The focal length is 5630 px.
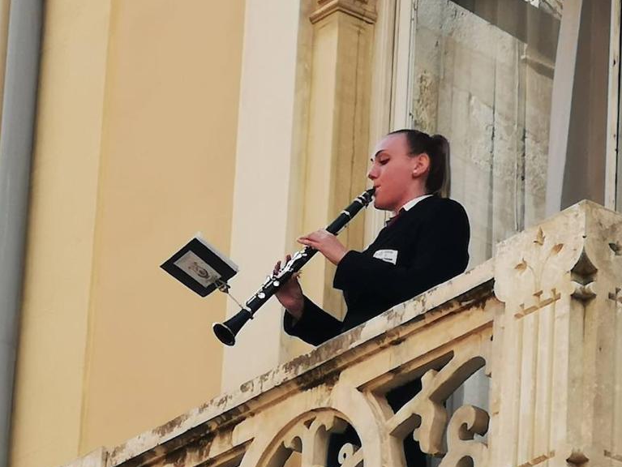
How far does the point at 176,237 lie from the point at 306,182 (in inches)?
31.3

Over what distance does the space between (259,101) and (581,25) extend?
1755 millimetres

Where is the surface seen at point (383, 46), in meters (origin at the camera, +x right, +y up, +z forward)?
(0.23, 0.60, 17.98)

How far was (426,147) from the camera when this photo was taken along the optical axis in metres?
15.9

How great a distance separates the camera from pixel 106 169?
62.4 feet

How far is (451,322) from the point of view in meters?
13.9

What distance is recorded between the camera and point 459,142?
17663 mm

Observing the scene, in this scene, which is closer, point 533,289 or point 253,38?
point 533,289

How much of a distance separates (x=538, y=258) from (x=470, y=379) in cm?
333

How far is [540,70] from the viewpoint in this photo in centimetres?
1771

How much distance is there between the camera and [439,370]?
46.2ft

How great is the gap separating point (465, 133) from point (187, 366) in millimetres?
1137

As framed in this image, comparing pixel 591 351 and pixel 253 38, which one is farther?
pixel 253 38

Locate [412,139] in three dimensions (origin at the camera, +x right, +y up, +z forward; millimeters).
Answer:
(286, 267, 15896)

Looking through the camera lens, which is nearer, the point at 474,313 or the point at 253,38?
the point at 474,313

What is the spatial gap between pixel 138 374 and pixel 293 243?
966 millimetres

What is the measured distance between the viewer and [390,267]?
14963 millimetres

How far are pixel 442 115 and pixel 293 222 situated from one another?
70 cm

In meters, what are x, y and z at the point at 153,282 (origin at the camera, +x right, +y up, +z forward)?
(-0.51, -0.16, 18.25)

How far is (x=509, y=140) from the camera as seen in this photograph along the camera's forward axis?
688 inches

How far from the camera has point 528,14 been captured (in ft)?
58.6
